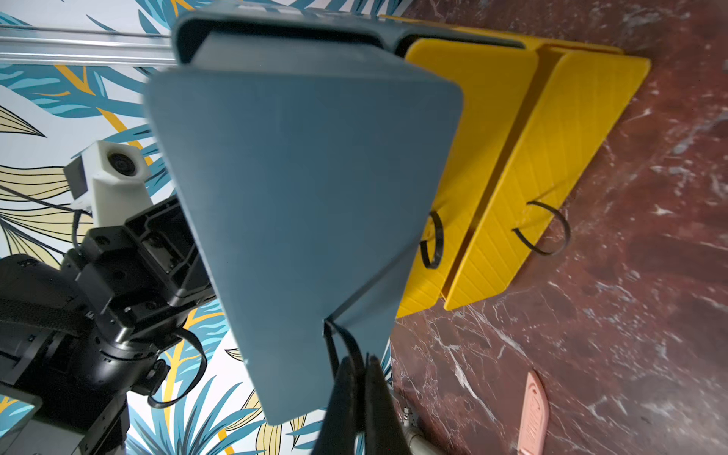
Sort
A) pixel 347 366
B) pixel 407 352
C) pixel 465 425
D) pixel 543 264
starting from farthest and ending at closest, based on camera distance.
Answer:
pixel 407 352 > pixel 465 425 > pixel 543 264 > pixel 347 366

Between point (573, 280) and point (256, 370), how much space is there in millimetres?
222

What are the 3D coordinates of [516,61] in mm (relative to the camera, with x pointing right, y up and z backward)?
(72, 68, -116)

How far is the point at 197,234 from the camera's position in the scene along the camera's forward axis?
2.60 inches

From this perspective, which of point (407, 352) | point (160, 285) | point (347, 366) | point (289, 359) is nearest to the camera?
point (347, 366)

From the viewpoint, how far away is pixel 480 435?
1.027ft

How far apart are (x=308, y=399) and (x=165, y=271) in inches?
4.79

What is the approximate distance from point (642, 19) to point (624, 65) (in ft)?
0.124

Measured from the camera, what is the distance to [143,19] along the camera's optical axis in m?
0.373

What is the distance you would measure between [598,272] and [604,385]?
0.076m

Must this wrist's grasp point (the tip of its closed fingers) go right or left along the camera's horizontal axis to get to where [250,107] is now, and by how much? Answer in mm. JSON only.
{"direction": "left", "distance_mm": 23}

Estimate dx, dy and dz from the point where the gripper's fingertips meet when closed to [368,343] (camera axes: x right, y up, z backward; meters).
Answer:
(0.005, -0.009, -0.041)

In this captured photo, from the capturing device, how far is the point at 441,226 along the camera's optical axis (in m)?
0.144

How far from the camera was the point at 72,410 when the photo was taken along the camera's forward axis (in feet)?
0.624

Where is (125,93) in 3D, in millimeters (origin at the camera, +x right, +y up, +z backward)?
(-391, 204, -429)

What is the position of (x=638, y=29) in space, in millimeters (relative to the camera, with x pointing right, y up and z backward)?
(157, 101, -142)

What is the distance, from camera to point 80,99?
0.412m

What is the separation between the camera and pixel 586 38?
16.4cm

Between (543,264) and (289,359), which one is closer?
(289,359)

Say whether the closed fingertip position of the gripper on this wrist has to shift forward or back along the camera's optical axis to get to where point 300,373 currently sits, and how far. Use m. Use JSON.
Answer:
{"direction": "forward", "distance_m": 0.037}

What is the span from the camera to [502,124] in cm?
13.4

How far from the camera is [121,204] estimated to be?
0.659ft

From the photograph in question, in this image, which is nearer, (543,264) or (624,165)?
(624,165)

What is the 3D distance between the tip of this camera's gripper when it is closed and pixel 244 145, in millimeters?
81

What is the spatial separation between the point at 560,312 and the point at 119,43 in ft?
2.167

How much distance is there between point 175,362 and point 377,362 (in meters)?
0.586
